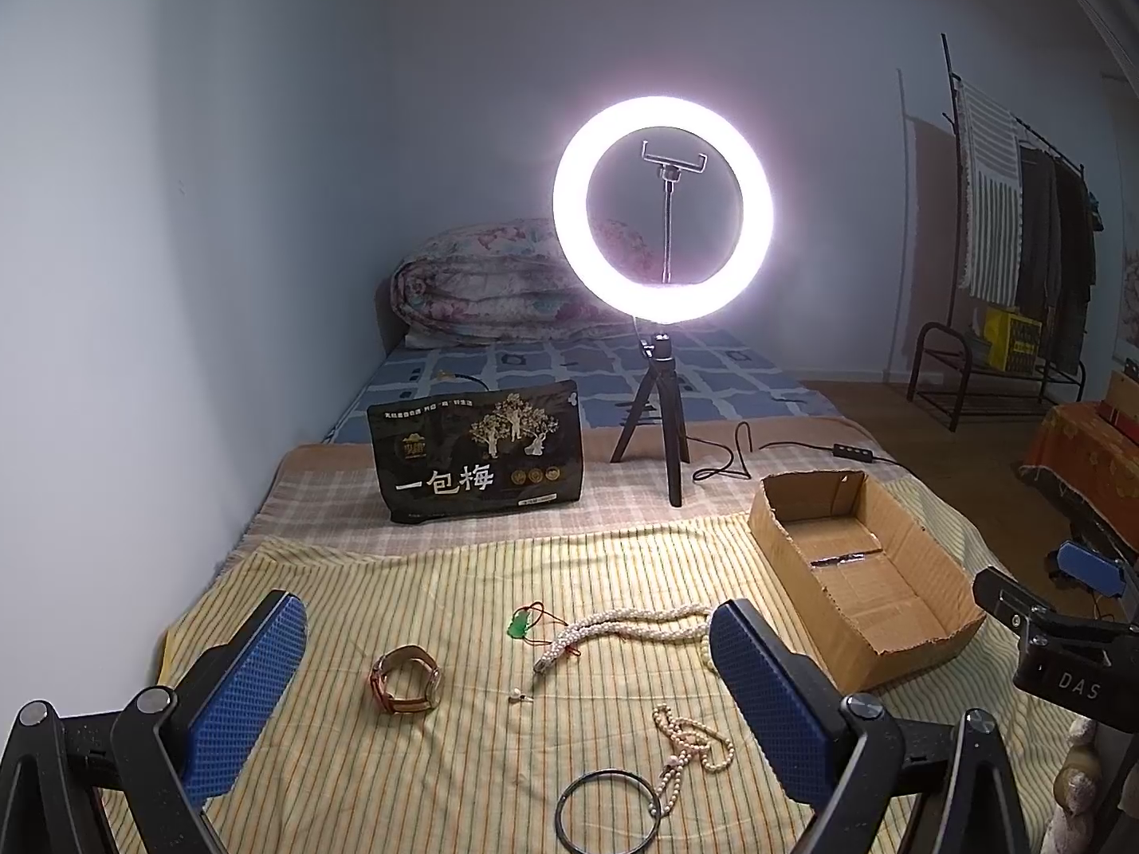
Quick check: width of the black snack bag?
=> About 142 mm
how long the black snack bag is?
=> About 235 mm
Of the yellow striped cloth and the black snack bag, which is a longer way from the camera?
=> The black snack bag
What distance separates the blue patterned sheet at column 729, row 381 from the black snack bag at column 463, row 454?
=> About 706 mm
